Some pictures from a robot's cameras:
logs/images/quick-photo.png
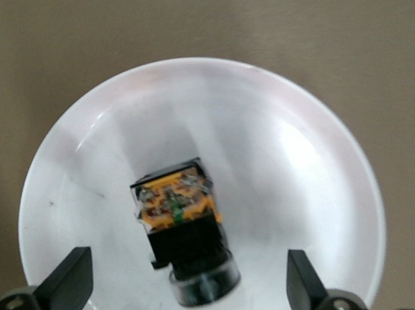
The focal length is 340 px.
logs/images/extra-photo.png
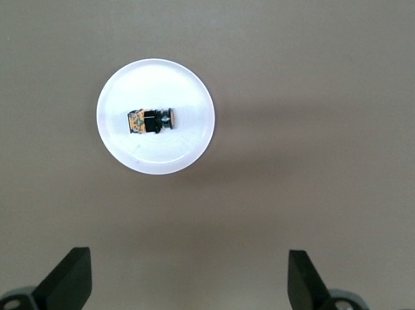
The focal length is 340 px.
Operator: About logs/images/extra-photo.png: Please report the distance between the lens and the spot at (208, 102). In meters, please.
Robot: The camera is 0.529 meters from the spot at (208, 102).
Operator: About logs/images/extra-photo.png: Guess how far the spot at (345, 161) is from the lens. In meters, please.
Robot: About 0.569 meters.
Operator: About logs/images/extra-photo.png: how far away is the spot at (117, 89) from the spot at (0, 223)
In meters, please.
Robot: About 0.320 meters apart.
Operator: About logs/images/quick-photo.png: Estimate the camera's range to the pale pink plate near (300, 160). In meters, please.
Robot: Approximately 0.173 meters.
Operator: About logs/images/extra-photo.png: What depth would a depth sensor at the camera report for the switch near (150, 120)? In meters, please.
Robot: The switch near (150, 120) sits about 0.520 meters away.
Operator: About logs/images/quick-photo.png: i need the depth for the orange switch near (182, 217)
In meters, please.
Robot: Around 0.160 meters.
